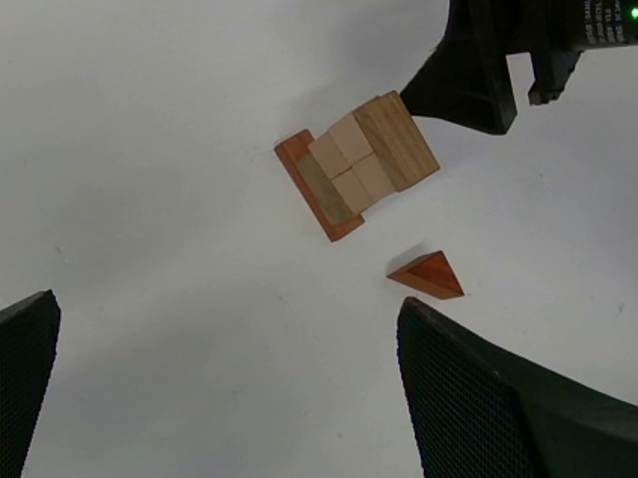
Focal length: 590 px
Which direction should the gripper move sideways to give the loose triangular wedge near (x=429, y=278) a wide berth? left
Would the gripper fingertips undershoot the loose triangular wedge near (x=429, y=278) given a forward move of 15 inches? no
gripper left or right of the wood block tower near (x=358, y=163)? left
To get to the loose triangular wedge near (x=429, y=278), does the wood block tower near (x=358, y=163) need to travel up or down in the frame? down
